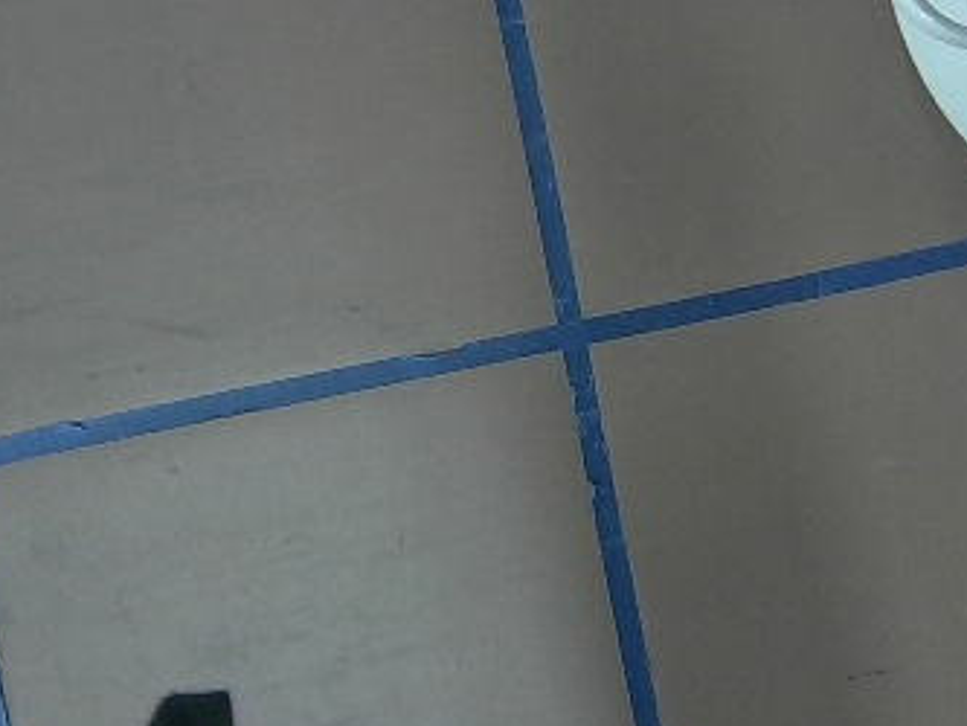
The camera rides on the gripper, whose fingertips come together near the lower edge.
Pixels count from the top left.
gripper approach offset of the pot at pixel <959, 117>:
32.7 cm
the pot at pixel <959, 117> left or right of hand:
Right
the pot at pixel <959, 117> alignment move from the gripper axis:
Right by 14.1 cm, up by 6.5 cm
